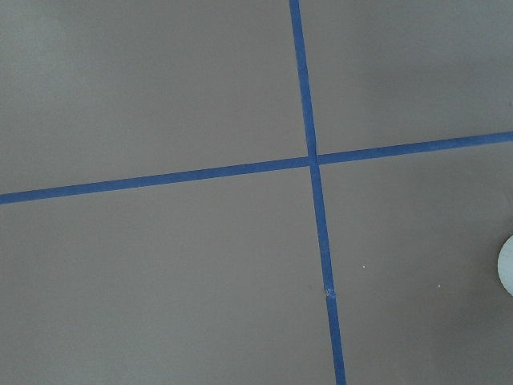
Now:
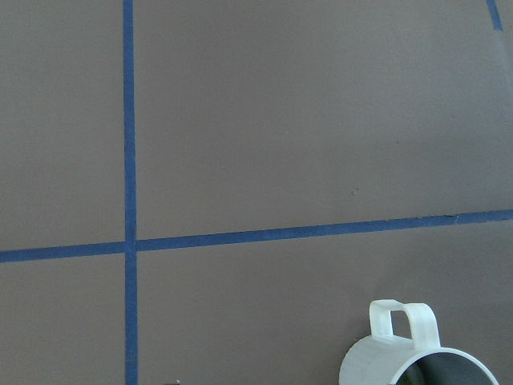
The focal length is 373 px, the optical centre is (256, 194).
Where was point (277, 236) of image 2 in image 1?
[441, 146]
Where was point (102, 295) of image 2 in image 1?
[295, 202]
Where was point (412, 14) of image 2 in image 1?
out of view
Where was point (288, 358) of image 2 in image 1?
[453, 248]
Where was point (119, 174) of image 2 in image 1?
[297, 98]
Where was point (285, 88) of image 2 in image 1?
[445, 1]
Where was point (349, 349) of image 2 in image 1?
[507, 240]
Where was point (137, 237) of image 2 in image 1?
[318, 153]
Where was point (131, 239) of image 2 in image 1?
[313, 154]
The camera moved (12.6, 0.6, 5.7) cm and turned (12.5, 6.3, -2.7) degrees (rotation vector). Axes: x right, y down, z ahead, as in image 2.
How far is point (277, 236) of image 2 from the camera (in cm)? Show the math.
Same point in image 1: (441, 146)
Lens distortion: small
With the camera's turn undone = (441, 146) rotated by (-12.5, -6.3, 2.7) degrees = (392, 236)
Shift in x = 392 - 277 = 115 px
Pixels from centre = 392 - 256 = 136 px
Depth = (focal length · move right - pixels from centre · move ahead) / shift = (373 · 12.6 - 136 · 5.7) / 115 = (4699.8 - 775.2) / 115 = 3924.6 / 115 = 34.1 cm
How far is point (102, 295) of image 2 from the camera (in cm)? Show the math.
Same point in image 1: (295, 202)
Lens distortion: small
With the camera's turn undone = (295, 202) rotated by (-12.5, -6.3, 2.7) degrees = (252, 286)
Shift in x = 252 - 102 = 150 px
Pixels from centre = 252 - 256 = -4 px
Depth = (focal length · move right - pixels from centre · move ahead) / shift = (373 · 12.6 - (-4) · 5.7) / 150 = (4699.8 - (-22.8)) / 150 = 4722.6 / 150 = 31.5 cm
